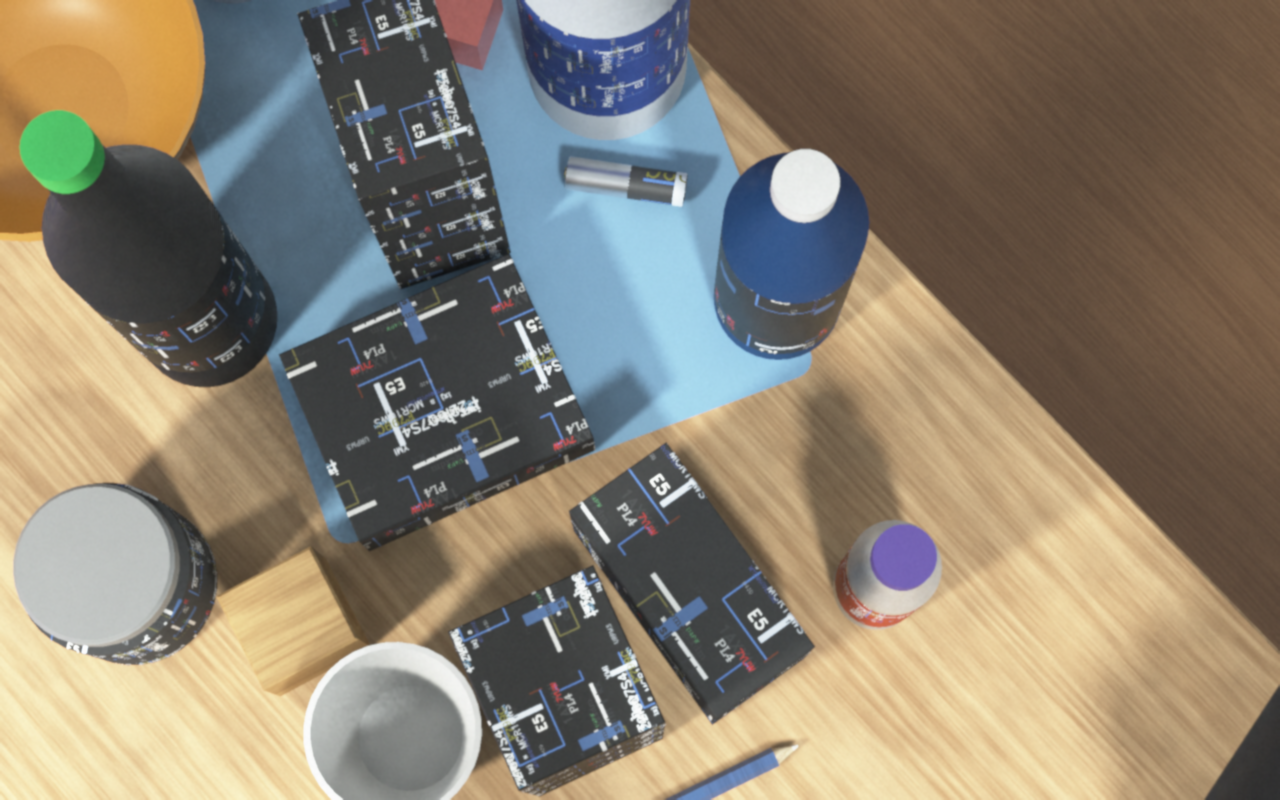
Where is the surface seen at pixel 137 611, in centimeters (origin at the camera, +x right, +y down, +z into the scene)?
(-24.2, 10.2, 103.2)

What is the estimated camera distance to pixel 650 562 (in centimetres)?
105.5

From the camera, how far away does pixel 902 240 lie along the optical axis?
72.29 inches

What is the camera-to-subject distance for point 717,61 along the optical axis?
6.129ft

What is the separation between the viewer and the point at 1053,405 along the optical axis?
1.808m

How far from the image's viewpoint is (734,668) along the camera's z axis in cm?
104.5

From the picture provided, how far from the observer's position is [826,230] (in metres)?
0.980

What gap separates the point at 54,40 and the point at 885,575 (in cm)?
55.2

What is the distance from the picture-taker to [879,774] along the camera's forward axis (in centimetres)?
111.1

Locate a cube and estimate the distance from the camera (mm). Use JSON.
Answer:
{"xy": [293, 621], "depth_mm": 1074}

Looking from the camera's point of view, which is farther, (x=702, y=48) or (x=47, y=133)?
(x=702, y=48)

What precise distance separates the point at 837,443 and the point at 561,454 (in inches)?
5.91

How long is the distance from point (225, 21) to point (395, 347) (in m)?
0.225

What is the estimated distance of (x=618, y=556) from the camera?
1.056m

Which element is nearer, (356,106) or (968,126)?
(356,106)

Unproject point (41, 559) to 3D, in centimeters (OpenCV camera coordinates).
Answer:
(-29.0, 7.7, 103.7)

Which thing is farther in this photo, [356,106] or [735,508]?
[735,508]

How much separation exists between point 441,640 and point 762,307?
24.9 cm
